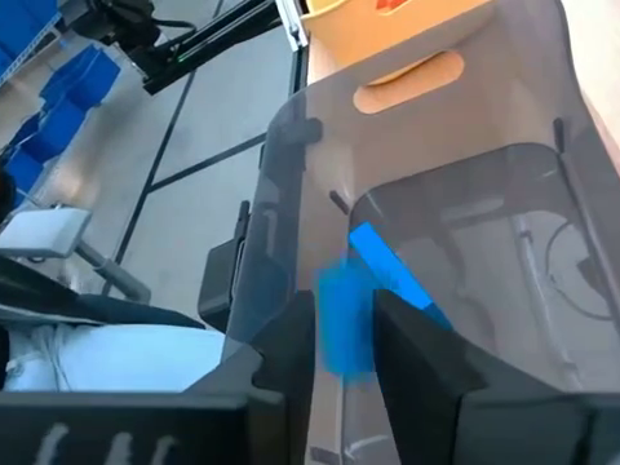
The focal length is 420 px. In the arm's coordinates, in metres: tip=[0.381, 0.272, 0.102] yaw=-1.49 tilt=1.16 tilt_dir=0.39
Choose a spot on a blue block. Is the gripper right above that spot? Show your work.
Blue block: at (340, 322)
Where the gripper would land: (463, 407)
Gap right in the image ≈ 0.003 m
Gap up in the image ≈ -0.009 m, after correcting for the viewing angle (in raw pixels, the point is above the landing spot)
Image right, in the arm's axes = (cos(yaw), sin(yaw)) = (cos(-1.49), sin(-1.49)) = (0.081, -0.997)
Image up, in the arm's axes = (-sin(yaw), cos(yaw)) = (0.997, 0.081)
Move = gap right × image right + gap up × image up = 0.003 × (0.081, -0.997) + (-0.009) × (0.997, 0.081) = (-0.009, -0.004) m
Goal = tip + move = (0.381, 0.272) + (-0.009, -0.004) = (0.372, 0.268) m
Length of the move = √((-0.009)² + (-0.004)²) = 0.010 m
Lined up (within 0.02 m)? 0.010 < 0.02, so yes
